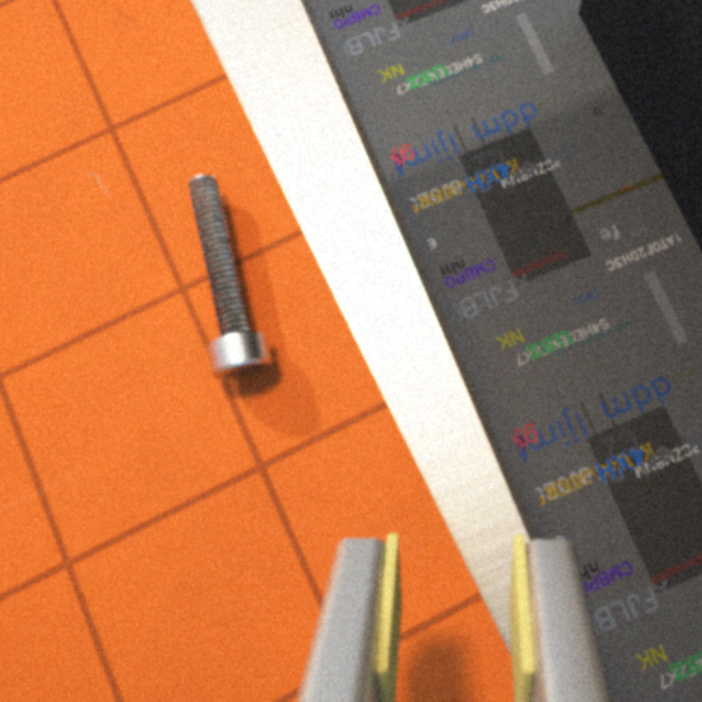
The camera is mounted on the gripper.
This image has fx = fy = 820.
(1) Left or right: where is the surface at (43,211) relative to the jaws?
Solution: left
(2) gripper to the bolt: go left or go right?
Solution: left
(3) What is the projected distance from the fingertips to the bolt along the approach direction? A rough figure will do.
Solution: 6 cm
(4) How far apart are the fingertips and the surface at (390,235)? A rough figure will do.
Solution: 8 cm
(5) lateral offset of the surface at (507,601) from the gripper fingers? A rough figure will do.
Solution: right: 1 cm
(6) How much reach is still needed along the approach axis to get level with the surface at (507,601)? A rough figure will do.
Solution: 2 cm
